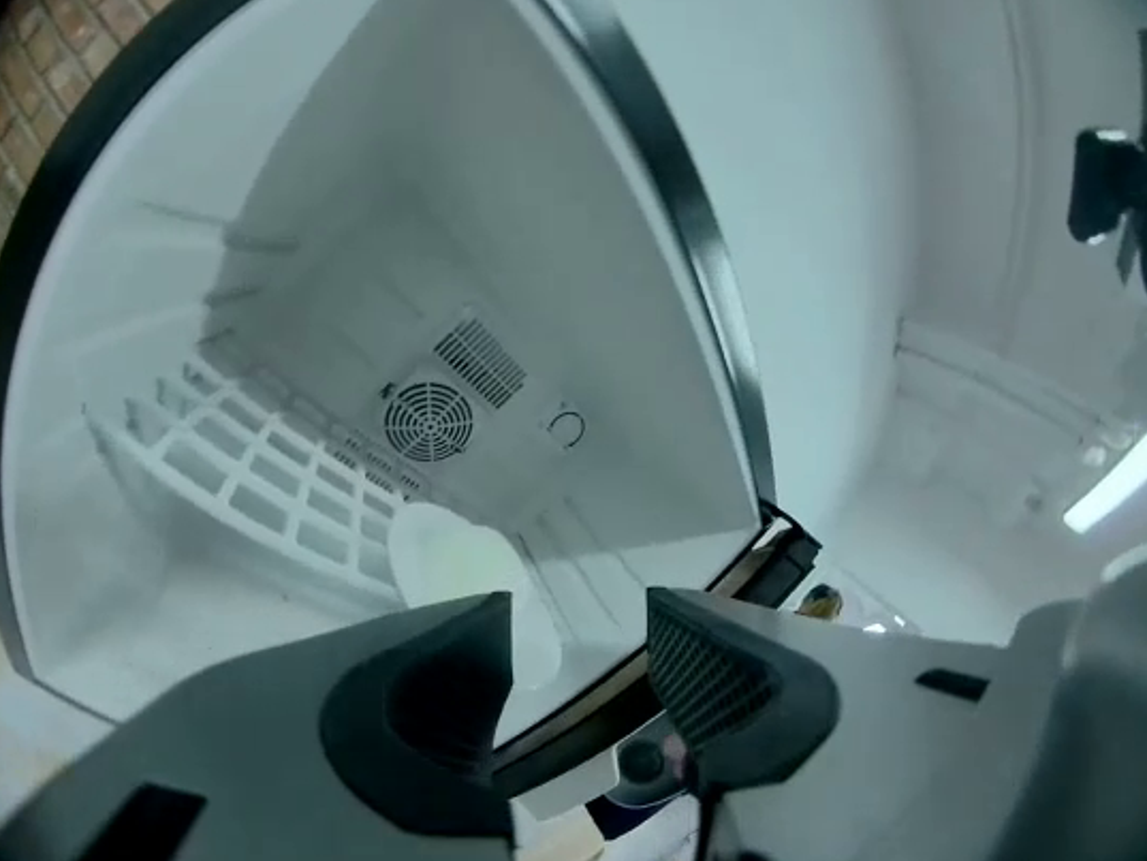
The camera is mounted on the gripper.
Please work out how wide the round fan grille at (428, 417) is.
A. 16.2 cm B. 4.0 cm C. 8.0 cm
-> C
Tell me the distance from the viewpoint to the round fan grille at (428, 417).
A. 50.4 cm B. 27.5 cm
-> B
